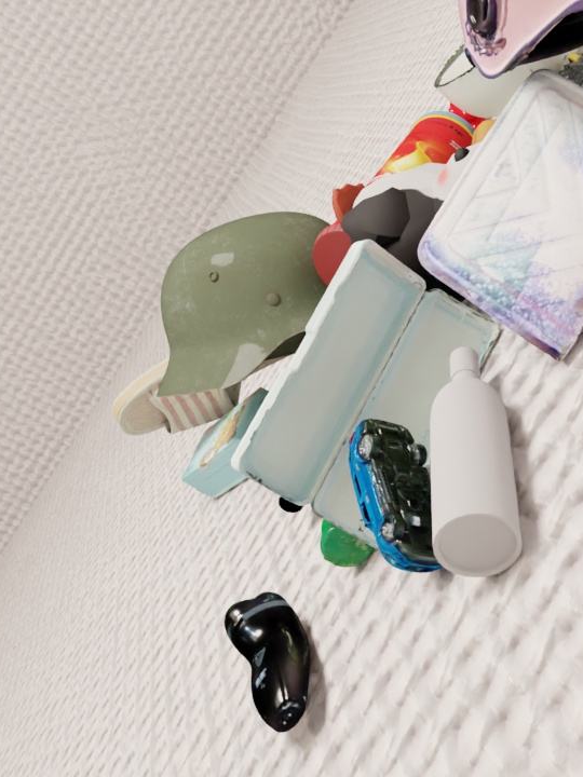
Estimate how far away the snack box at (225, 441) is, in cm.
116.0
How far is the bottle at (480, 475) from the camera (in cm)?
65.0
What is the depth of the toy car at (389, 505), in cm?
67.2
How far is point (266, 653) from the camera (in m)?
0.704
